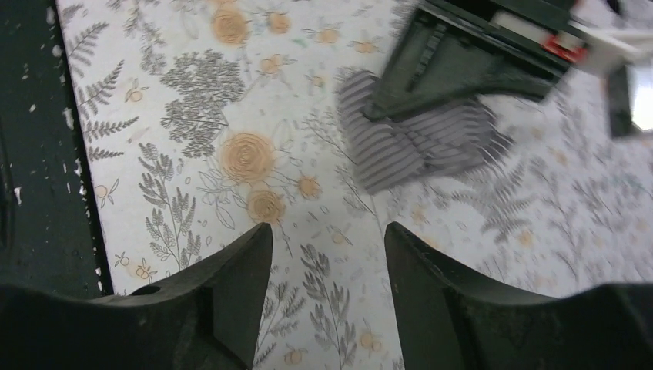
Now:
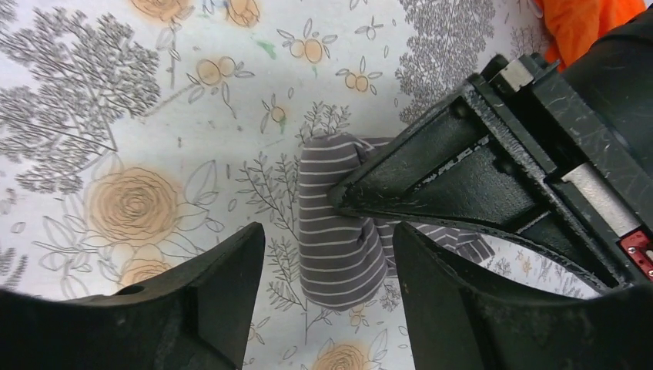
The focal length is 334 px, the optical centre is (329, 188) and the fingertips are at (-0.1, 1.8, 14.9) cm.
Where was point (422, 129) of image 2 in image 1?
[405, 42]
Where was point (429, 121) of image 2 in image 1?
[408, 35]
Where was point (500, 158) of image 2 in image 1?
[458, 36]
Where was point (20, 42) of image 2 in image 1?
[170, 76]
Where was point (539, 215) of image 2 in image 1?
[498, 62]
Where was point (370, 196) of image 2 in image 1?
[389, 99]
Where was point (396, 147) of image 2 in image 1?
[394, 59]
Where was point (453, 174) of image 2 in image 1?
[436, 63]
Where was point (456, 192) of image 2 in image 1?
[443, 74]
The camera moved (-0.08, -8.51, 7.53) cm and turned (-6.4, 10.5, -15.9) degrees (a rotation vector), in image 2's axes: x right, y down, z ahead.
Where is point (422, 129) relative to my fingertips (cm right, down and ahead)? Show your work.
Match in image 1: (405, 42)
Lens distortion: small
Without the rotation = (405, 42) rotated by (6.4, -10.5, 15.9) degrees = (388, 21)
Parallax in y = 21 - 129 = -108 px
Pixels from centre = 21 - 188 = -167 px
Depth = (focal length * move down - pixels from centre * move ahead) / parallax = (334 * (-8.51) - (-167) * 7.53) / (-108) = (-2842.34 - (-1257.51)) / (-108) = -1584.83 / (-108) = 14.7 cm
Right of the camera = (x - centre x) * depth / focal length = (422 - 329) * 14.7 / 334 = 4.1 cm
Down from the camera = (y - centre y) * depth / focal length = (129 - 188) * 14.7 / 334 = -2.6 cm
Offset = (right, down, depth) - fingertips = (4.1, -2.6, 14.7) - (-0.1, 1.8, 14.9) = (4.2, -4.4, -0.2) cm
Between the fingers? no
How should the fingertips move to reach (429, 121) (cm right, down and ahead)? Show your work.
Match in image 1: (408, 35)
Lens distortion: small
Without the rotation = (408, 35) rotated by (6.4, -10.5, 15.9) degrees = (393, 15)
Parallax in y = 15 - 121 = -106 px
Pixels from centre = 15 - 188 = -173 px
Depth = (focal length * move down - pixels from centre * move ahead) / parallax = (334 * (-8.51) - (-173) * 7.53) / (-106) = (-2842.34 - (-1302.69)) / (-106) = -1539.65 / (-106) = 14.5 cm
Right of the camera = (x - centre x) * depth / focal length = (429 - 329) * 14.5 / 334 = 4.3 cm
Down from the camera = (y - centre y) * depth / focal length = (121 - 188) * 14.5 / 334 = -2.9 cm
Offset = (right, down, depth) - fingertips = (4.3, -2.9, 14.5) - (-0.1, 1.8, 14.9) = (4.4, -4.7, -0.4) cm
Between the fingers? no
